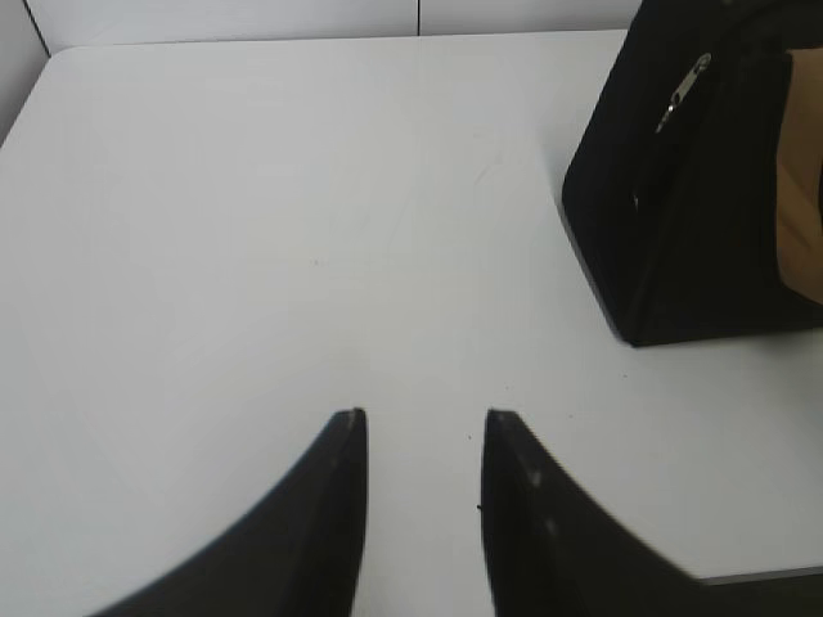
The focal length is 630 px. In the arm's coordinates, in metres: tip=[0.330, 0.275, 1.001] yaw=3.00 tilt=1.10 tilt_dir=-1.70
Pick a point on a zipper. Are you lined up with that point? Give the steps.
Zipper: at (682, 93)
Spot straight below the gripper: below the picture
Gap right in the picture ≈ 0.137 m
Gap up in the picture ≈ 0.246 m
Picture right, in the arm's axes = (cos(yaw), sin(yaw)) = (cos(3.00), sin(3.00)) = (-0.990, 0.141)
Picture up, in the arm's axes = (-sin(yaw), cos(yaw)) = (-0.141, -0.990)
Move = gap right × picture right + gap up × picture up = 0.137 × (-0.990, 0.141) + 0.246 × (-0.141, -0.990) = (-0.170, -0.224) m
New position = tip + move = (0.330, 0.275) + (-0.170, -0.224) = (0.160, 0.051) m
Distance to move = √((-0.170)² + (-0.224)²) = 0.281 m
Lined up (within 0.02 m)? 0.281 ≥ 0.02, so no
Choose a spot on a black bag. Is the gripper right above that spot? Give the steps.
Black bag: at (669, 206)
Spot straight below the gripper: below the picture
Gap right in the picture ≈ 0.140 m
Gap up in the picture ≈ 0.222 m
Picture right, in the arm's axes = (cos(yaw), sin(yaw)) = (cos(3.00), sin(3.00)) = (-0.990, 0.141)
Picture up, in the arm's axes = (-sin(yaw), cos(yaw)) = (-0.141, -0.990)
Move = gap right × picture right + gap up × picture up = 0.140 × (-0.990, 0.141) + 0.222 × (-0.141, -0.990) = (-0.170, -0.200) m
New position = tip + move = (0.330, 0.275) + (-0.170, -0.200) = (0.160, 0.075) m
Distance to move = √((-0.170)² + (-0.200)²) = 0.262 m
Lined up (within 0.02 m)? 0.262 ≥ 0.02, so no
